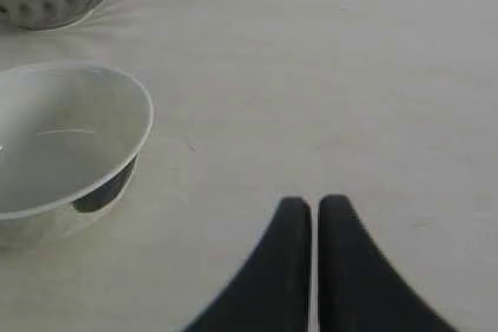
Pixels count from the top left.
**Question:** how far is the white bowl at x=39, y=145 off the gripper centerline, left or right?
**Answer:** 178 mm to the left, approximately.

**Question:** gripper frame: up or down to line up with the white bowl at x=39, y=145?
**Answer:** It's down in the gripper's frame.

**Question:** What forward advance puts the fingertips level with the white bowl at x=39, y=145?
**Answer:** Around 244 mm to go.

